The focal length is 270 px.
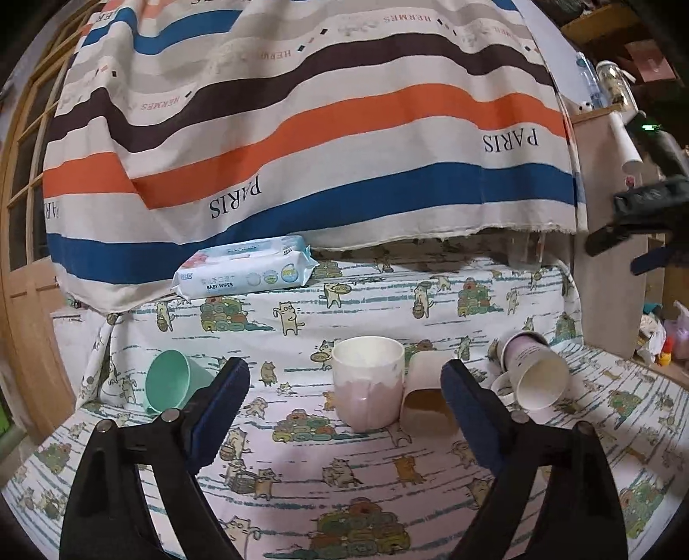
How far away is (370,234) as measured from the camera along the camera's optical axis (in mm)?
419

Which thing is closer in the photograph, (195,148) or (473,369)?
(195,148)

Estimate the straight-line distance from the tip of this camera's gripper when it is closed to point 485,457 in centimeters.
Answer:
8.4

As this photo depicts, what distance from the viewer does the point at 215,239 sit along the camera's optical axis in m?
0.431

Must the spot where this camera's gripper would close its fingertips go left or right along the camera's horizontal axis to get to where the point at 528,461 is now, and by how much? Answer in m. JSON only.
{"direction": "right", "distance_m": 0.050}

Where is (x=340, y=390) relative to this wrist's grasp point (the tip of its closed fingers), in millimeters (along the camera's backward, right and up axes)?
(-143, -2, -77)

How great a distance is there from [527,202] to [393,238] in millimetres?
251

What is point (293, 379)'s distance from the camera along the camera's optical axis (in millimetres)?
380

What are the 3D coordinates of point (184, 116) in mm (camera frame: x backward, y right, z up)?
(-306, -257, 278)

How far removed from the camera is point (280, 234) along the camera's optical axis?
1.416ft

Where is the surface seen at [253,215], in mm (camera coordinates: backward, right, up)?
(-420, -152, 122)

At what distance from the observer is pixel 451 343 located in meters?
0.411

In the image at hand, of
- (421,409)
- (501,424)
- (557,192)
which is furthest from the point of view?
(557,192)

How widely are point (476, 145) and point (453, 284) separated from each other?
0.237 meters

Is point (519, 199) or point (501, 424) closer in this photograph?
point (501, 424)

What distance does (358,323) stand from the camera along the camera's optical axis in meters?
0.373

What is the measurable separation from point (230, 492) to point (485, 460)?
0.760 ft

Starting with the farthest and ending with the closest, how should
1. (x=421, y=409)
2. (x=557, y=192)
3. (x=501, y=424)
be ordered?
(x=557, y=192) > (x=421, y=409) > (x=501, y=424)

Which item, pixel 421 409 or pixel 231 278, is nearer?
pixel 421 409

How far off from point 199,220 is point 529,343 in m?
0.547

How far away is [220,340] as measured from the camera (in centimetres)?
35.3

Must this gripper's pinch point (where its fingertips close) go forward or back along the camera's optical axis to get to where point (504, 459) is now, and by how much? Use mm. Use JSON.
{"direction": "back", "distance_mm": 78}

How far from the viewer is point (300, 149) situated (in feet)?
1.227

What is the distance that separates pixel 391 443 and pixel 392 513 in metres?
0.095

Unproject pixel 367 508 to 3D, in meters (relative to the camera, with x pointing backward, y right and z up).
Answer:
(-0.166, 0.021, -0.186)

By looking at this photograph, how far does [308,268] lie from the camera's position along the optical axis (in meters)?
0.363

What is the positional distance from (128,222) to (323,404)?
0.393 metres
